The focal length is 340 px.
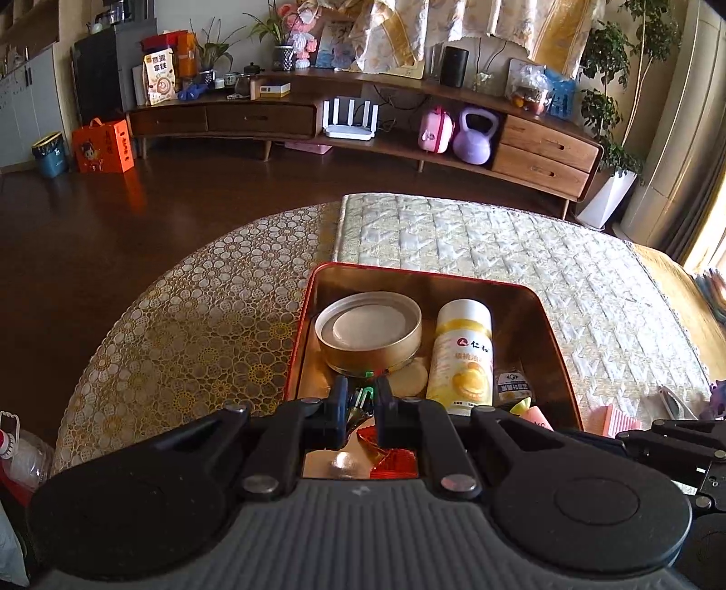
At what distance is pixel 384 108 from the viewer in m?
1.56

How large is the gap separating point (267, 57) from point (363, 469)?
188.9 cm

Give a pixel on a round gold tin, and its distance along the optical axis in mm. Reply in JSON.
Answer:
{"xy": [370, 334], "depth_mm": 223}

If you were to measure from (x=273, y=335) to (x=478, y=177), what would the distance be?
5.499 ft

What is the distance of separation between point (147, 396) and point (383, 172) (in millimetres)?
1554

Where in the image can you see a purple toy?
(717, 400)

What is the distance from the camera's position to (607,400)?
0.817 feet

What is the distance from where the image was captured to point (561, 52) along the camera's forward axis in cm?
104.7

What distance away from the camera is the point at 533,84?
3.693ft

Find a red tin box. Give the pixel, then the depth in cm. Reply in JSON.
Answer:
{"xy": [532, 298], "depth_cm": 24.7}

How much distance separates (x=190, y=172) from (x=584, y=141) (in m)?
1.90

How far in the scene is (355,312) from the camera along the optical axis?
246mm

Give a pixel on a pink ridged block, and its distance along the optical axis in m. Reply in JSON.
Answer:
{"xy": [610, 418], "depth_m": 0.224}

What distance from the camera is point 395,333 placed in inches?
8.70

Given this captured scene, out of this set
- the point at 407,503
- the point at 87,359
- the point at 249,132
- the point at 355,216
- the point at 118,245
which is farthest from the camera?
the point at 249,132

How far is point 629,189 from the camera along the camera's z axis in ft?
4.39

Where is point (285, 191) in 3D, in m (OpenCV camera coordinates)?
(-0.318, -0.474, 1.383)

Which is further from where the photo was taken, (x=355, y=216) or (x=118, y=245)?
(x=118, y=245)

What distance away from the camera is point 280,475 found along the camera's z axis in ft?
0.20

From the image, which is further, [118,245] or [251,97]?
[251,97]

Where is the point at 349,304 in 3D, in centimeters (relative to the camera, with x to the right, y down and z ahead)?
(-0.8, 0.1, 25.5)
